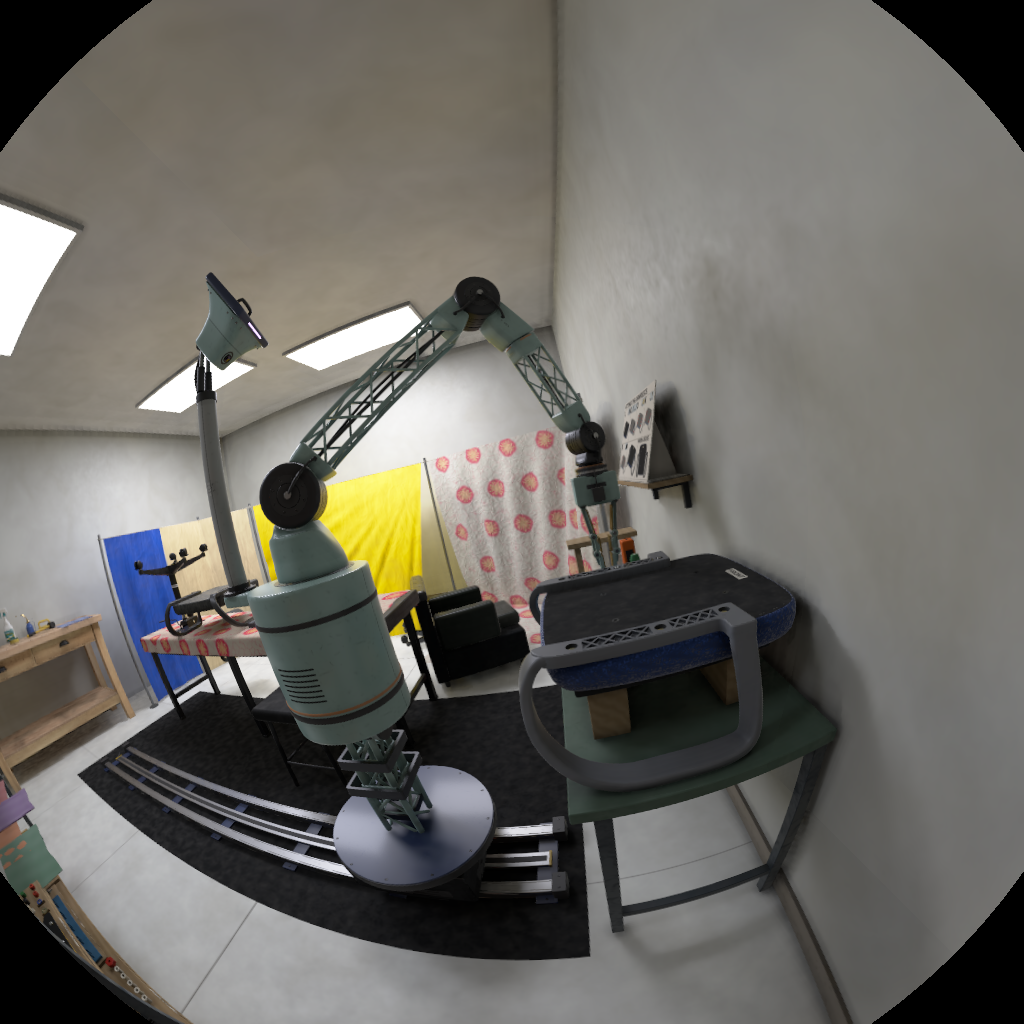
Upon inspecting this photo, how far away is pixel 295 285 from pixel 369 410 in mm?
2088

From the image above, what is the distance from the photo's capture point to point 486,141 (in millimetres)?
1064

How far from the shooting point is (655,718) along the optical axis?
23.89 inches

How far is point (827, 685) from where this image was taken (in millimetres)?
439

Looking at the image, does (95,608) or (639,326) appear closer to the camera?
(639,326)

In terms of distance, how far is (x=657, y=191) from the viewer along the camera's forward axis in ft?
2.017

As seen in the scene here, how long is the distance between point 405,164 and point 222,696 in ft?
11.864

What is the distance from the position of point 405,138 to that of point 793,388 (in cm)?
166.3

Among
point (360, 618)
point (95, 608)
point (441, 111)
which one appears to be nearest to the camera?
point (360, 618)

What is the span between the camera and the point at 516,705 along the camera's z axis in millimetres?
1741

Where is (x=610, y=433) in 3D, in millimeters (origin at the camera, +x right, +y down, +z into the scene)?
(561, -447, 2067)

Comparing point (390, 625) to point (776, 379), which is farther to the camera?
point (390, 625)

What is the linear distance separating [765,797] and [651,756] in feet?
1.779

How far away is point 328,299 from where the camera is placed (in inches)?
81.39

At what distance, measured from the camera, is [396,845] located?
0.686 metres

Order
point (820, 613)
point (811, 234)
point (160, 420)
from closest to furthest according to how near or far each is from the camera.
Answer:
point (811, 234) < point (820, 613) < point (160, 420)

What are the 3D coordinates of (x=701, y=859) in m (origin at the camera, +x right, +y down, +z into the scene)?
(0.529, 0.971, 0.635)

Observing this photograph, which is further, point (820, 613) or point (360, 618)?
point (360, 618)

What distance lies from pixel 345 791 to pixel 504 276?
3228mm

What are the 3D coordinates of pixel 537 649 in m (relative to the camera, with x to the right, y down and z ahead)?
(0.040, 0.213, 0.558)

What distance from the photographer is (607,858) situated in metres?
0.441

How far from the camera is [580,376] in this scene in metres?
2.631

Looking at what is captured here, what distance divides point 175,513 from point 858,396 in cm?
512.1
